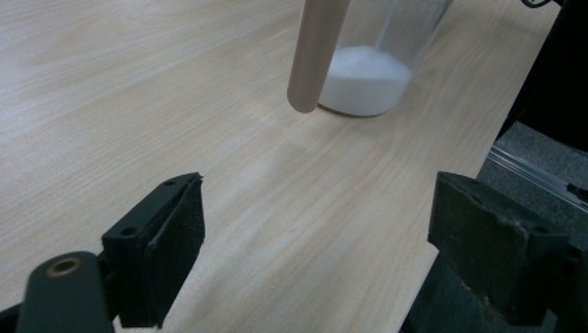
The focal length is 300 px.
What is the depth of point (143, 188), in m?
0.140
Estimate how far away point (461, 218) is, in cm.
7.9
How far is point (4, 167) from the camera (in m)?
0.136
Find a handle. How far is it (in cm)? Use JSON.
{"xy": [312, 49], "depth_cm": 13.0}
